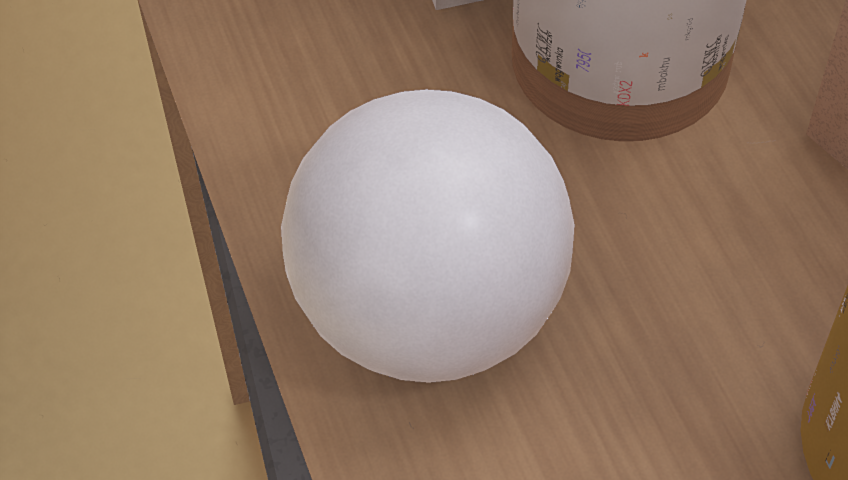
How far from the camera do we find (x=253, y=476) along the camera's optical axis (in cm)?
127.2

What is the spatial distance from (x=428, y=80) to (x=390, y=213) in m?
0.110

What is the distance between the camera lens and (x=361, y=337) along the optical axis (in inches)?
13.15

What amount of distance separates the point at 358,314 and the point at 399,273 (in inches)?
0.57

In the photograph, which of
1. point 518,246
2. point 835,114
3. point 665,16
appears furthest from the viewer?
point 835,114

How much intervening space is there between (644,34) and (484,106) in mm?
57

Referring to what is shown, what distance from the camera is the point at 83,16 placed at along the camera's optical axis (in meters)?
1.571

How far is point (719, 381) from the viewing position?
0.370 metres

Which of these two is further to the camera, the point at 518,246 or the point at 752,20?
the point at 752,20

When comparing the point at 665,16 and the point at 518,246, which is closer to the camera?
the point at 518,246

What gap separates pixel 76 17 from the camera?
1.571 m

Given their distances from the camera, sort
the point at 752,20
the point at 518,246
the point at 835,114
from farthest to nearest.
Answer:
the point at 752,20
the point at 835,114
the point at 518,246

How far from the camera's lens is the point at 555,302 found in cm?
34.7

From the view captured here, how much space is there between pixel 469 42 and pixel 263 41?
5.8cm

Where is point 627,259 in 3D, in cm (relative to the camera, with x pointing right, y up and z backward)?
(5.1, -0.5, -39.1)

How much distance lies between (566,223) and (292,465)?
0.085 m

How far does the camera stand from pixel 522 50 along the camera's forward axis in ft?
1.349

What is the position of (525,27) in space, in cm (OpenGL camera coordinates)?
(2.6, 5.5, -40.3)

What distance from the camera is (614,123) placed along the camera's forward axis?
407mm

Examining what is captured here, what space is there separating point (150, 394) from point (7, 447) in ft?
0.409

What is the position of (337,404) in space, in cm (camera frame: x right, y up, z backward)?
(-2.1, -3.9, -36.8)

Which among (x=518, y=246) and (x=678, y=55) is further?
(x=678, y=55)

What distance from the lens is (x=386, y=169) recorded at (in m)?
0.326
